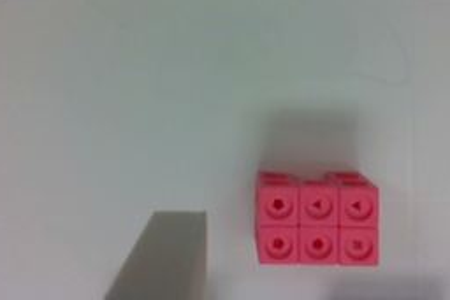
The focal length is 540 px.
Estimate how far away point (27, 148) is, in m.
0.30
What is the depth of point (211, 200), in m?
0.30
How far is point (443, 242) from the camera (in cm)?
30.5
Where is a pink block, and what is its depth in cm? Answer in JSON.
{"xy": [357, 241], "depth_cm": 27.2}
